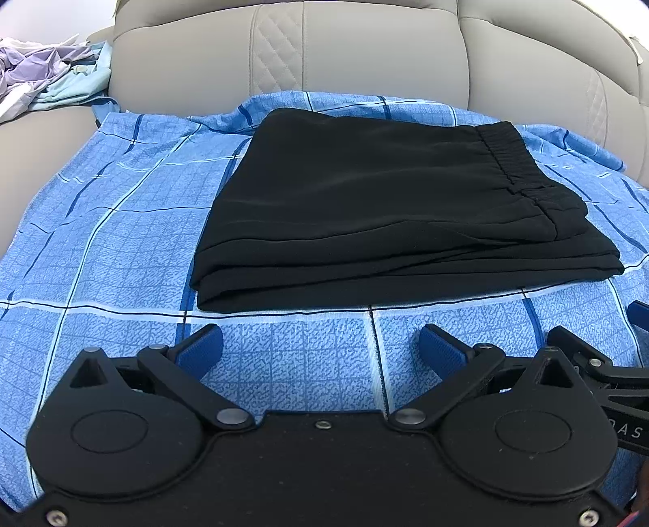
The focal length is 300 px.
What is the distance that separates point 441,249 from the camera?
0.166 metres

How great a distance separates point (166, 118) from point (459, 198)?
439 mm

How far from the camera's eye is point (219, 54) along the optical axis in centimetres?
39.4

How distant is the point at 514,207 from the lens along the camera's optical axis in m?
0.186

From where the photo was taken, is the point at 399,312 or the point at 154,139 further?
the point at 154,139

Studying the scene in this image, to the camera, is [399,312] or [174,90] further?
[174,90]

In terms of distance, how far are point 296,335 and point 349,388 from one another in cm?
3.9

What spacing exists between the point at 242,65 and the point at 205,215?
0.323 meters

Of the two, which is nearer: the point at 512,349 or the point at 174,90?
the point at 512,349

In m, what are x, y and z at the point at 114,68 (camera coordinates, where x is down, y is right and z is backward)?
(-0.377, -0.418, -0.405)

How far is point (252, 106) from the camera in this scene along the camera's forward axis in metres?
0.420

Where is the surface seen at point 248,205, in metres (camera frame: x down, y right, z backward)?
(-0.034, -0.049, -0.189)

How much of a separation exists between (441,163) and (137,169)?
1.130 ft

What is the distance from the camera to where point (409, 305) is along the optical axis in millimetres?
165

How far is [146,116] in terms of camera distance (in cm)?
38.9

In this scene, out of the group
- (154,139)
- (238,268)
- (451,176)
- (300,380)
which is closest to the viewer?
(300,380)

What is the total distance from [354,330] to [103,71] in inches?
26.08

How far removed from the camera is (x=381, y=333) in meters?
0.154

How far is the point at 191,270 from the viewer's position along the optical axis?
18.4cm

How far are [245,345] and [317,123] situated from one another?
239 millimetres

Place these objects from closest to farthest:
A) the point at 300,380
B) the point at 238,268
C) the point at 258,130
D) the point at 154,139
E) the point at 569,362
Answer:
the point at 569,362 → the point at 300,380 → the point at 238,268 → the point at 258,130 → the point at 154,139

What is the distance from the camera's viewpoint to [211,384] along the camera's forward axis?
13.2 cm

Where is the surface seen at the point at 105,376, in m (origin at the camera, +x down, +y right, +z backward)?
(0.035, -0.064, -0.066)
